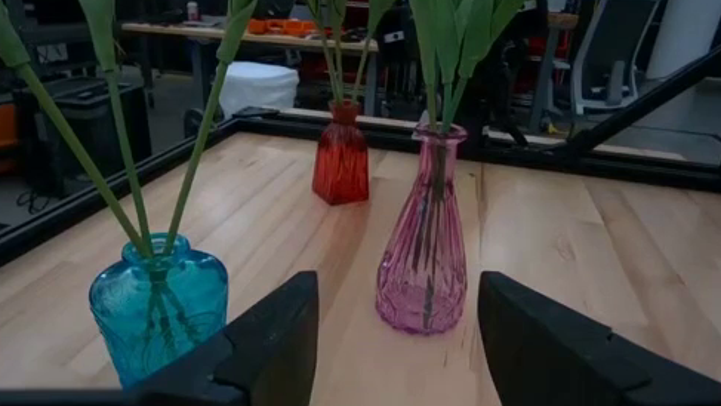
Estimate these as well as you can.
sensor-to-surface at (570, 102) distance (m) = 2.9
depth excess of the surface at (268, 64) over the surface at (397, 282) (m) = 2.6
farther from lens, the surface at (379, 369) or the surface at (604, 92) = surface at (604, 92)
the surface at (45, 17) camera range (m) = 3.2
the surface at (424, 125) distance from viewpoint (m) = 0.3
